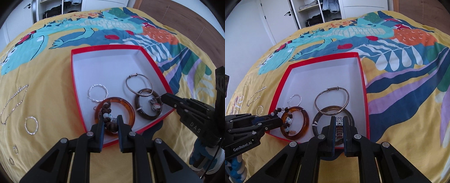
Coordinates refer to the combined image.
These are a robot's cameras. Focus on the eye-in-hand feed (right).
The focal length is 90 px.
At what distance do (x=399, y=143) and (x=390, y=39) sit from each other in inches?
16.10

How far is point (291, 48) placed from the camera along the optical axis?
49.1 cm

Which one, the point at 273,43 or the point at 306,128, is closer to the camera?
the point at 306,128

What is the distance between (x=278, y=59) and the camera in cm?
43.2

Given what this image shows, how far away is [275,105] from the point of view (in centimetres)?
18.6

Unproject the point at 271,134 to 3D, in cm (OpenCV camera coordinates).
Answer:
(-13.5, 8.6, 13.5)

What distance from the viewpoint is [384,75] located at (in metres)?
0.19

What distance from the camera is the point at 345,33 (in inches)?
16.77

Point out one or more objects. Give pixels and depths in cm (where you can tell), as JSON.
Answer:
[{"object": "metal link watch", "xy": [339, 126], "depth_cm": 11.1}, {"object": "dark brown bangle", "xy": [316, 118]}, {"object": "brown beaded bracelet", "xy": [288, 120]}, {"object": "red box", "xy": [364, 88], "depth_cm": 15.2}, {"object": "amber bangle", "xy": [306, 120]}, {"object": "twisted silver ring", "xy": [294, 100]}]

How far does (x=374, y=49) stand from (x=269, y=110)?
0.36 meters

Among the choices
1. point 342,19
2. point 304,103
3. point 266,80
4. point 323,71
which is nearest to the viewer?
point 304,103

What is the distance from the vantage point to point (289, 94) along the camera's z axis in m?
0.23

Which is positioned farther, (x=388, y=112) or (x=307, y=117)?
(x=307, y=117)

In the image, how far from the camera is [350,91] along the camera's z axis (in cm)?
18.9

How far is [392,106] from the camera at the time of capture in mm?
145

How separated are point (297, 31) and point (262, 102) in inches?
39.66

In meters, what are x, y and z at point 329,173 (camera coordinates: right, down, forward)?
(-0.014, 0.129, 0.101)

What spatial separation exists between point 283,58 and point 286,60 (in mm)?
65
